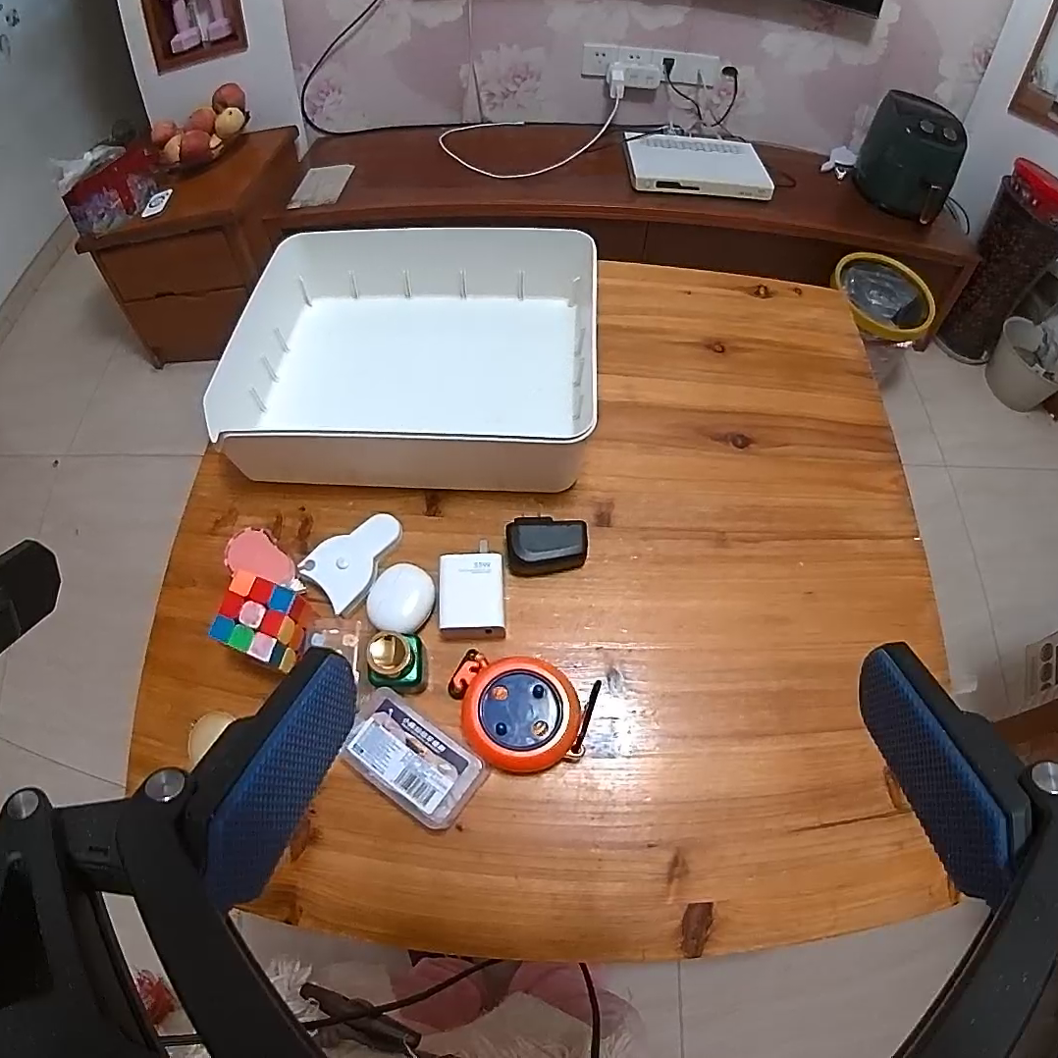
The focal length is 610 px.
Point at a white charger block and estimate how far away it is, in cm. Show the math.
Position in the image: (470, 591)
Opposite edges: (437, 594), (504, 593)
Apparent span = √((504 − 437)² + (594 − 593)²) = 67 px
True span ≈ 4.6 cm
Distance = focal length × true span / apparent span = 610 × 4.6 / 67 = 41.9 cm
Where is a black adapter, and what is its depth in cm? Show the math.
Position in the image: (547, 546)
Opposite edges: (504, 547), (588, 547)
Apparent span = 588 − 504 = 84 px
True span ≈ 5.9 cm
Distance = focal length × true span / apparent span = 610 × 5.9 / 84 = 42.8 cm
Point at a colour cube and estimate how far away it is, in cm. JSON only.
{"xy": [260, 620], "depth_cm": 34.1}
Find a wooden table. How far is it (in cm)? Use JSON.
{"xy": [749, 469], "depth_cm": 50.5}
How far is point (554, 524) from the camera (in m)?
0.435
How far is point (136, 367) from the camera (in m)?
1.286
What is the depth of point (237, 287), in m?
1.119
